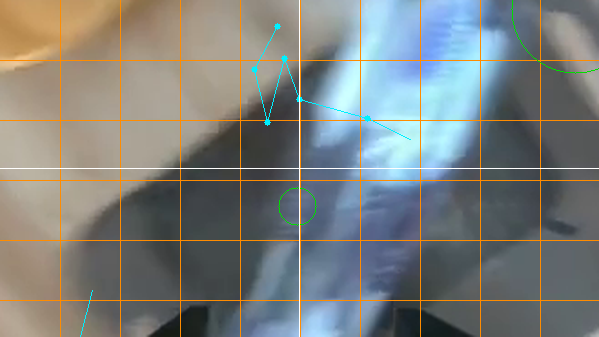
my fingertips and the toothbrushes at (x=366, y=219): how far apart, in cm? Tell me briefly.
Close to 11.0cm.
